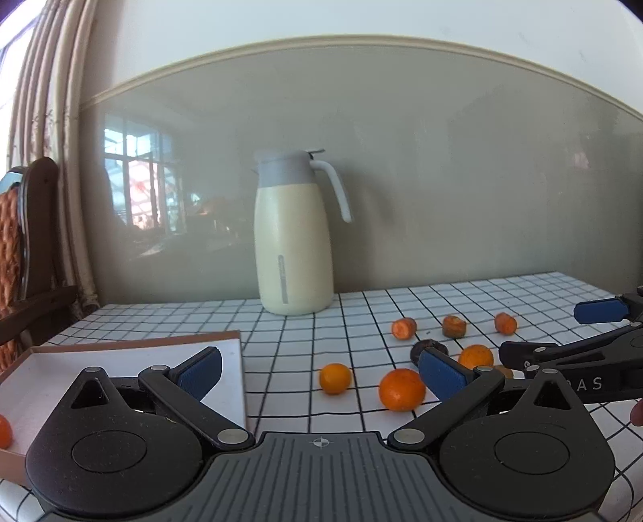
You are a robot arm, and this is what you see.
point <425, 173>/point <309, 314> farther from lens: point <425, 173>
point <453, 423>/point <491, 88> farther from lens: point <491, 88>
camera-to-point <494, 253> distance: 619mm
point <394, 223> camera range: 607mm
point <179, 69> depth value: 523mm
